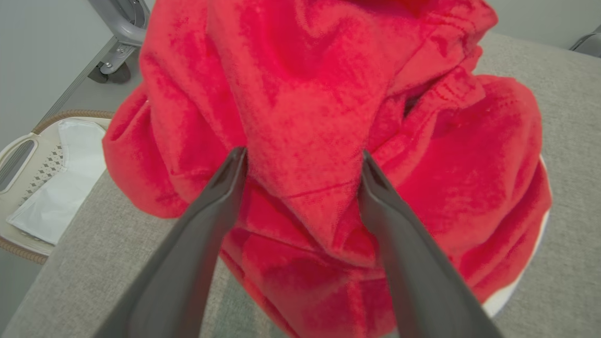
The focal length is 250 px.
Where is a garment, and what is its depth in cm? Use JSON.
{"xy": [313, 93], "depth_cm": 9.2}
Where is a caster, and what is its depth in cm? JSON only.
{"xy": [120, 74], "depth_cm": 69.9}
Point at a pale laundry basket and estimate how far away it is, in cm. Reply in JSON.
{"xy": [25, 191], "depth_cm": 45.2}
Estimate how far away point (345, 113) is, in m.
0.090
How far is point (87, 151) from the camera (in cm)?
51.3
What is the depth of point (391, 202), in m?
0.076
